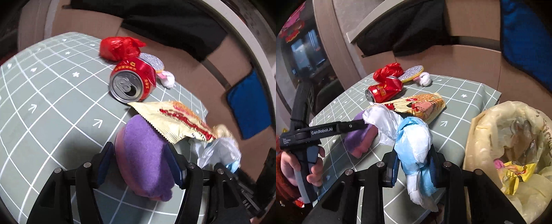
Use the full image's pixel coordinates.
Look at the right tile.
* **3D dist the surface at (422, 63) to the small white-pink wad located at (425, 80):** 127 mm
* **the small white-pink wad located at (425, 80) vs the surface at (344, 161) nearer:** the surface at (344, 161)
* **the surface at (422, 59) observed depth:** 353 mm
